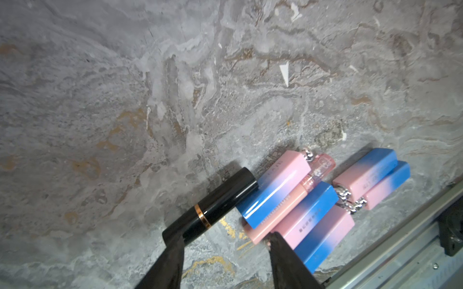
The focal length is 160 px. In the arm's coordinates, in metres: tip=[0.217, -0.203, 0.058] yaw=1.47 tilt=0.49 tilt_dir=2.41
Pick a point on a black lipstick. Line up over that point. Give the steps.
Black lipstick: at (215, 207)
Spot straight below the gripper: (218, 220)
Error right in the picture: about -0.002 m
Error up in the picture: about 0.010 m
Picture right, in the arm's axes = (cos(yaw), sin(yaw)) = (cos(1.47), sin(1.47)) = (0.101, 0.995)
Picture up, in the arm's axes = (-sin(yaw), cos(yaw)) = (-0.995, 0.101)
Move = error right * picture right + error up * picture up = -0.002 * (0.101, 0.995) + 0.010 * (-0.995, 0.101) = (-0.010, -0.001) m
Target = tip + move = (0.217, -0.203) + (-0.010, -0.001) = (0.207, -0.204) m
Length of the move = sqrt((-0.010)^2 + (-0.001)^2) = 0.010 m
Lined up already (within 0.02 m)? 0.010 < 0.02, so yes
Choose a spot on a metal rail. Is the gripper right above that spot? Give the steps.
Metal rail: at (391, 245)
Spot straight below the gripper: (218, 220)
Error right in the picture: about 0.247 m
Error up in the picture: about -0.083 m
Picture right, in the arm's axes = (cos(yaw), sin(yaw)) = (cos(1.47), sin(1.47)) = (0.101, 0.995)
Picture up, in the arm's axes = (-sin(yaw), cos(yaw)) = (-0.995, 0.101)
Move = error right * picture right + error up * picture up = 0.247 * (0.101, 0.995) + (-0.083) * (-0.995, 0.101) = (0.108, 0.237) m
Target = tip + move = (0.217, -0.203) + (0.108, 0.237) = (0.325, 0.034) m
Length of the move = sqrt(0.108^2 + 0.237^2) = 0.260 m
Lined up (within 0.02 m)? 0.260 >= 0.02, so no
